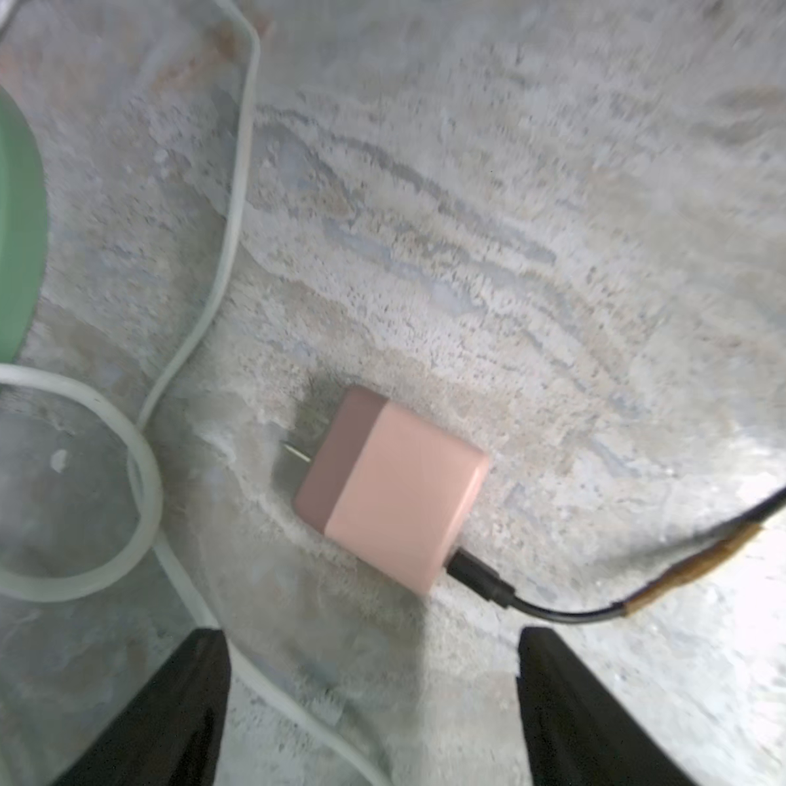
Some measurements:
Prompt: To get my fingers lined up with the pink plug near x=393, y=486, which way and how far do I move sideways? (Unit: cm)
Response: Right 0.6 centimeters

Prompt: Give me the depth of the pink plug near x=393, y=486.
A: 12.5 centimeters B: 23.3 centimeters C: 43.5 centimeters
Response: A

